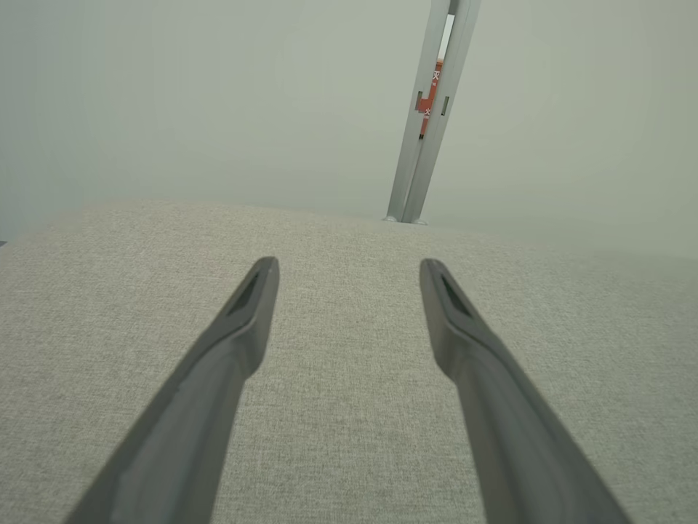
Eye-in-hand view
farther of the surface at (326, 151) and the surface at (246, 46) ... surface at (326, 151)
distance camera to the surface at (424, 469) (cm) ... 20
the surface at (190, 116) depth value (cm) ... 66
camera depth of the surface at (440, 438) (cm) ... 22
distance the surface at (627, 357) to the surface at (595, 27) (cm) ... 62
